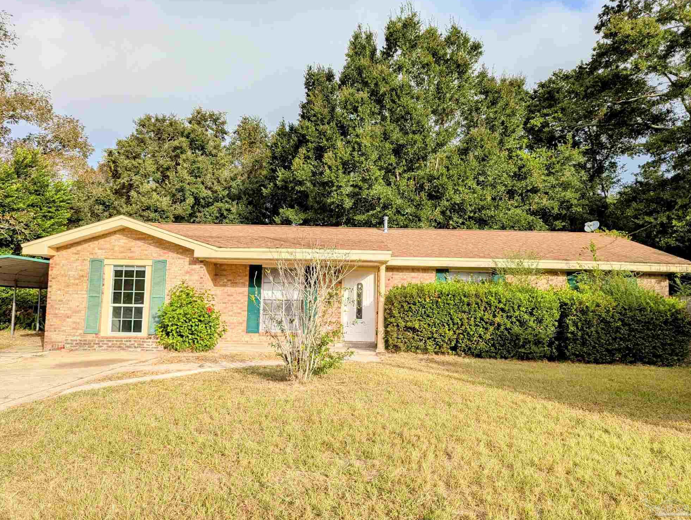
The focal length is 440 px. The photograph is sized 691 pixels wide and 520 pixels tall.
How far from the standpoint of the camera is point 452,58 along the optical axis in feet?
73.4

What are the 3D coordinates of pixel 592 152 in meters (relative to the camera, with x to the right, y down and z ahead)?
(13.61, -5.95, 24.46)

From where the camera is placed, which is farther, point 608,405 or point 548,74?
point 548,74

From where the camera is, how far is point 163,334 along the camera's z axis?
35.6 feet

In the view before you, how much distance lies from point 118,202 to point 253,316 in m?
15.3

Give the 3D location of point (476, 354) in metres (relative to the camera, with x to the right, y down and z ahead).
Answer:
(3.33, 2.40, 11.29)

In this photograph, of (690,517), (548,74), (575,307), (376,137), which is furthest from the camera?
(548,74)

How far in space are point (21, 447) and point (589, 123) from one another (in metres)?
26.2

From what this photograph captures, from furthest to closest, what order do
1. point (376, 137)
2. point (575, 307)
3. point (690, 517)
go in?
1. point (376, 137)
2. point (575, 307)
3. point (690, 517)

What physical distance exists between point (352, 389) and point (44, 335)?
1131 cm

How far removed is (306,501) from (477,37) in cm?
2462

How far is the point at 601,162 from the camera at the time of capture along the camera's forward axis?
24255 mm

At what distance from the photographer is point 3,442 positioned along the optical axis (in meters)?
4.36

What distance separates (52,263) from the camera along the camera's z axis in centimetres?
1128

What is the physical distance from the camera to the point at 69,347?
11.1 meters

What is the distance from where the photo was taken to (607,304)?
10.9 meters

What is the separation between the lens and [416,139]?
2042 cm

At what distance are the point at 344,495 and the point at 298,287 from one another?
423cm

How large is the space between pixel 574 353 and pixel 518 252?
3.30 m

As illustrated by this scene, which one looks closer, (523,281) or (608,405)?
(608,405)

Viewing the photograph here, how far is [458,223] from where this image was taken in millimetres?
20517

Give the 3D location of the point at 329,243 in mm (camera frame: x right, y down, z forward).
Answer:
(-459, -454, 12470)

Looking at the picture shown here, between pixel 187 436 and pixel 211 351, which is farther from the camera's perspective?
pixel 211 351
